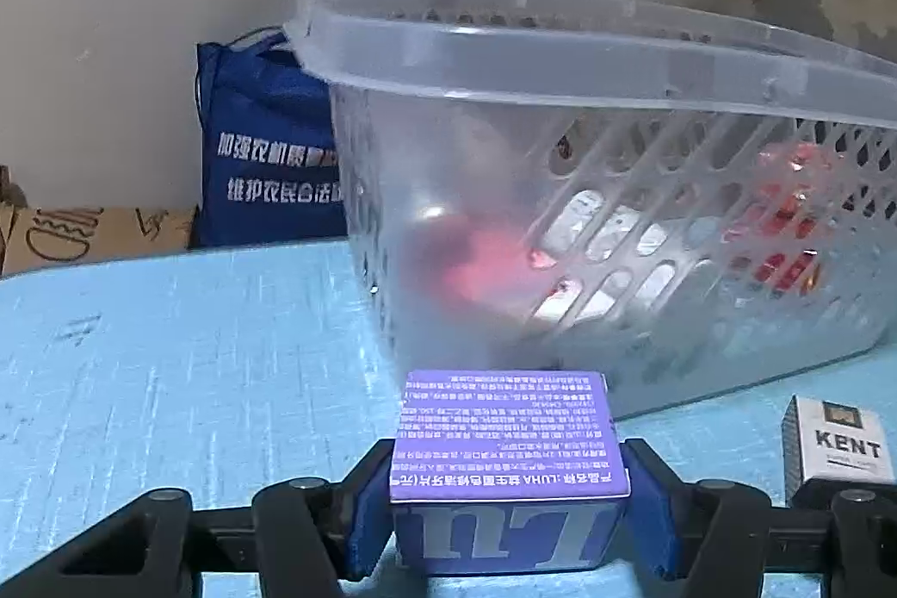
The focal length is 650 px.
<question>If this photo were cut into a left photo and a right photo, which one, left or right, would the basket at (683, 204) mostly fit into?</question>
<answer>Right</answer>
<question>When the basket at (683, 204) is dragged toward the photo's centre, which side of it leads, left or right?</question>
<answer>Left</answer>
